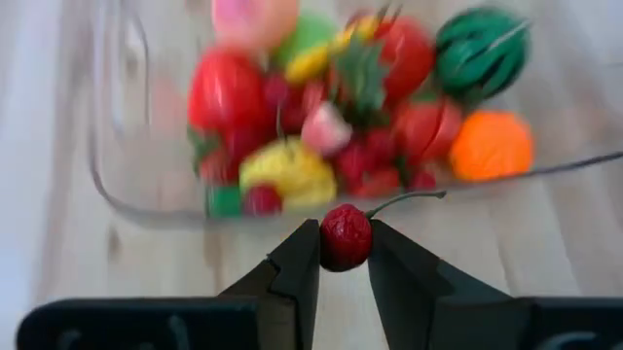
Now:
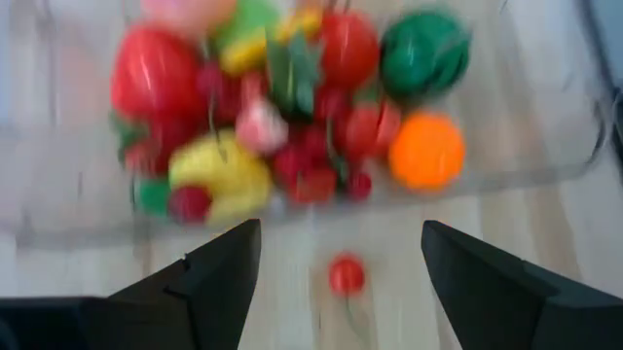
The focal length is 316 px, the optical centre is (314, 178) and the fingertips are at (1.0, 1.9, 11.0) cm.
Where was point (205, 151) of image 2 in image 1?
[274, 153]
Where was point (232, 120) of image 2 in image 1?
[298, 125]
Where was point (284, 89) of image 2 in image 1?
[351, 91]
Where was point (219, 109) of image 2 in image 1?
[285, 116]
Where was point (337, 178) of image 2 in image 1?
[400, 175]
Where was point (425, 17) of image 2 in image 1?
[477, 14]
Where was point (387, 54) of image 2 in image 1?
[442, 54]
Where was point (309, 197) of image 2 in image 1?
[374, 192]
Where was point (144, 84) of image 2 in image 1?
[216, 99]
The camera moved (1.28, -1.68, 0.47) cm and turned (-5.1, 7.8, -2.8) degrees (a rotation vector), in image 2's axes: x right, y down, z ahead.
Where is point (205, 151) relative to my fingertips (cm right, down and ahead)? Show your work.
In image 1: (274, 153)
Lens distortion: small
Corrected for the turn = (274, 153) rotated by (5.1, -7.8, 2.8) degrees = (231, 120)
Shift in y = 120 − 151 = -31 px
Pixels from centre = 120 − 178 = -58 px
Depth = (focal length × move down − pixels from centre × move ahead) / shift = (316 × (-1.68) − (-58) × 0.47) / (-31) = (-530.88 − (-27.26)) / (-31) = -503.62 / (-31) = 16.2 cm
Right of the camera = (x − centre x) × depth / focal length = (205 − 314) × 16.2 / 316 = -5.6 cm
Down from the camera = (y − centre y) × depth / focal length = (151 − 178) × 16.2 / 316 = -1.4 cm
From the fingertips = (right, down, depth) − fingertips = (-5.6, -1.4, 16.2) − (1.0, 1.9, 11.0) = (-6.6, -3.3, 5.2) cm
Is that point where the fingertips would close? no
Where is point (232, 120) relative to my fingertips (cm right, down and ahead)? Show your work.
In image 1: (298, 125)
Lens distortion: small
Corrected for the turn = (298, 125) rotated by (5.1, -7.8, 2.8) degrees = (257, 93)
Shift in y = 93 − 120 = -27 px
Pixels from centre = 93 − 178 = -85 px
Depth = (focal length × move down − pixels from centre × move ahead) / shift = (316 × (-1.68) − (-85) × 0.47) / (-27) = (-530.88 − (-39.95)) / (-27) = -490.93 / (-27) = 18.2 cm
Right of the camera = (x − centre x) × depth / focal length = (232 − 314) × 18.2 / 316 = -4.7 cm
Down from the camera = (y − centre y) × depth / focal length = (120 − 178) × 18.2 / 316 = -3.3 cm
From the fingertips = (right, down, depth) − fingertips = (-4.7, -3.3, 18.2) − (1.0, 1.9, 11.0) = (-5.7, -5.2, 7.2) cm
Is that point where the fingertips would close? no
